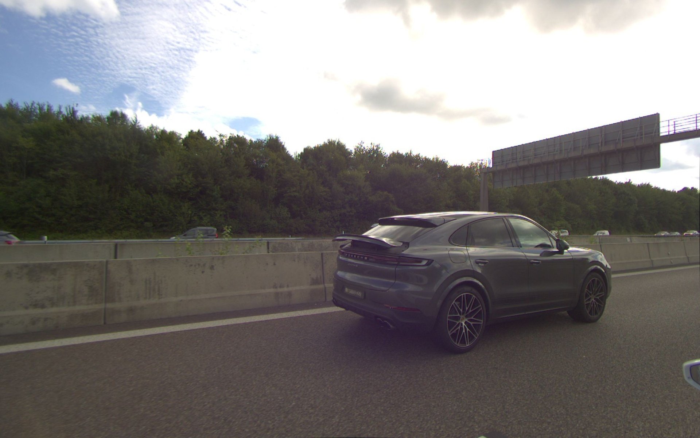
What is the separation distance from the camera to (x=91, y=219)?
40099mm

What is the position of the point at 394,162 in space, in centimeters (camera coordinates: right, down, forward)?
(762, -1033, 6565)

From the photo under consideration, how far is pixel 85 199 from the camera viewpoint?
41343mm

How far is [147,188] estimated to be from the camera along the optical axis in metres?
47.2

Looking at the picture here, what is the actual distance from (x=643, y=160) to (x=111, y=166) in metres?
55.1

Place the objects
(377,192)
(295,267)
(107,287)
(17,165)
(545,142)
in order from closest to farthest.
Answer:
(295,267) < (107,287) < (545,142) < (17,165) < (377,192)

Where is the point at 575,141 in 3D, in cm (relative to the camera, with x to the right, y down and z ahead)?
(2003, -687, 3222)

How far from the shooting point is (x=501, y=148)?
38.8 meters

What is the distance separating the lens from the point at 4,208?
123 ft

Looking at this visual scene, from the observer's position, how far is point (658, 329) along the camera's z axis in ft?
16.9

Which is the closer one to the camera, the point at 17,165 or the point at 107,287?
the point at 107,287

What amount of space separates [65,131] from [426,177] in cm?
5396

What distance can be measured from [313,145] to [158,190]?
2911cm

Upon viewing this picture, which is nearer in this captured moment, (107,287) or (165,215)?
(107,287)

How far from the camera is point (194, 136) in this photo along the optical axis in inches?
2304

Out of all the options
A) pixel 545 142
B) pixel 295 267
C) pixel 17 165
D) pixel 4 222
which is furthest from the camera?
pixel 17 165

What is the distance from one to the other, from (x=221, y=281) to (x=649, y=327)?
5.94 m

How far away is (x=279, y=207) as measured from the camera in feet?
170

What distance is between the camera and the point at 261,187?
5221 centimetres

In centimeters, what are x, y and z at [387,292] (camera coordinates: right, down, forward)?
(37, 71, 377)

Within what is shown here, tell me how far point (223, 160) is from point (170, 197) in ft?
34.7

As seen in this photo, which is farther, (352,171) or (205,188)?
(352,171)

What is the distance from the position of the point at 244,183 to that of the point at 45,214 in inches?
867
